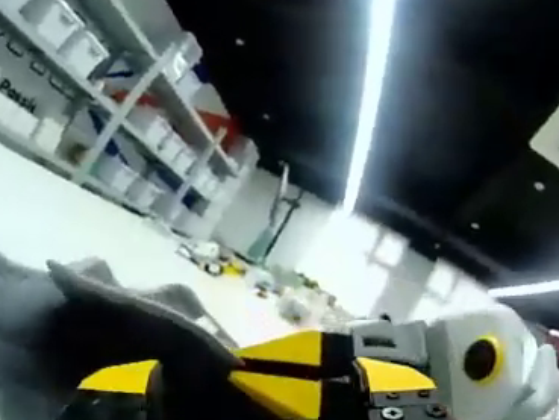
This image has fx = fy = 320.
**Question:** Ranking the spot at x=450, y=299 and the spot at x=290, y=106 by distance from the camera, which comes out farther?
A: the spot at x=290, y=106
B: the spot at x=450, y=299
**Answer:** B

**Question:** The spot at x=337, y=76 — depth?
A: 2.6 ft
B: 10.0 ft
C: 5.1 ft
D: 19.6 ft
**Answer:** B

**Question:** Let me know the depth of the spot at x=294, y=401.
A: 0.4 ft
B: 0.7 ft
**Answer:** A

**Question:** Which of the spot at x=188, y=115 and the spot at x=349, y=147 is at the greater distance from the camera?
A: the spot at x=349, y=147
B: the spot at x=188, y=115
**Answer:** A

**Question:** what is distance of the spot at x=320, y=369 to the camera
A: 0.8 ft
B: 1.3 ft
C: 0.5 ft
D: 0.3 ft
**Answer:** C

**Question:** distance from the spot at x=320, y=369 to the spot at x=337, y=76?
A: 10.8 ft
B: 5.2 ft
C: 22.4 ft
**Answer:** A

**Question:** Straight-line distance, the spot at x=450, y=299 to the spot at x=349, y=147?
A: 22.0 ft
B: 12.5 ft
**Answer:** B

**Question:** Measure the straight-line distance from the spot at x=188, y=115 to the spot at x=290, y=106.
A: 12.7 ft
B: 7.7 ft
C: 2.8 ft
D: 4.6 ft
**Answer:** D

